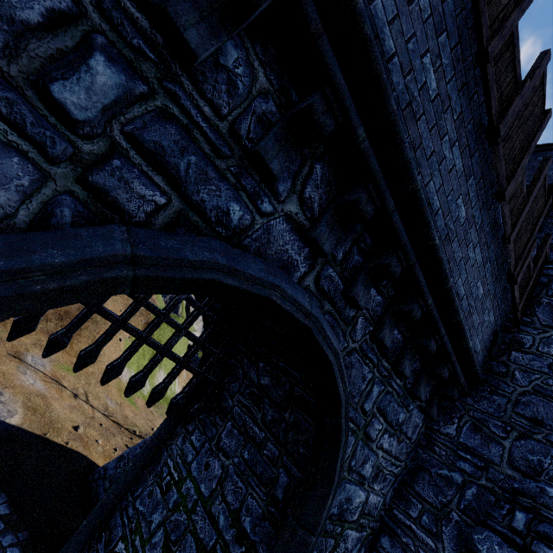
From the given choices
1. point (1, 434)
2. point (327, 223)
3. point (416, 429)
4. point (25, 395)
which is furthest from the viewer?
point (25, 395)

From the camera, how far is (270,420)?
195 inches

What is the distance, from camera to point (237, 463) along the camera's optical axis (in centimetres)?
512

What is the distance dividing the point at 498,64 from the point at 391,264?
279 centimetres

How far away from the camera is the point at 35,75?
158cm

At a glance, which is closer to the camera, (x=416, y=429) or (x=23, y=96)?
(x=23, y=96)

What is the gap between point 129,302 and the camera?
89.9ft

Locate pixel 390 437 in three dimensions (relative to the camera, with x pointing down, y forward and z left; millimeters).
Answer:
(2941, 5047, -2090)

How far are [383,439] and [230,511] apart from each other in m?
2.88

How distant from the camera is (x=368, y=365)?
4176 mm

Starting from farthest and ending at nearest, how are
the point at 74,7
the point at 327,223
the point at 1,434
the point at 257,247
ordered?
1. the point at 1,434
2. the point at 327,223
3. the point at 257,247
4. the point at 74,7

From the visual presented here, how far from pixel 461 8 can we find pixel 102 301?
6.20 metres

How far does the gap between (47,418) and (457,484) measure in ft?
41.0

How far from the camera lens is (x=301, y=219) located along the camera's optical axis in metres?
2.92

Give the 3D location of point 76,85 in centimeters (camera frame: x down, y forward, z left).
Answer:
(-116, 169, 122)

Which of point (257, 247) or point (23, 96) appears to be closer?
point (23, 96)

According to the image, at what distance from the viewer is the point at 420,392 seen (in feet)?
16.4

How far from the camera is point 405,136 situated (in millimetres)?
2928

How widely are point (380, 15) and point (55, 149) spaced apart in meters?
2.80

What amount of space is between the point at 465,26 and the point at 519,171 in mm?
2365

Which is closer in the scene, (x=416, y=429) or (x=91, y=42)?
(x=91, y=42)

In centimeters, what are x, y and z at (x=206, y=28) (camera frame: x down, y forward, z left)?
(-173, 193, 49)

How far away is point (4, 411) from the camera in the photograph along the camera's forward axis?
28.7 ft
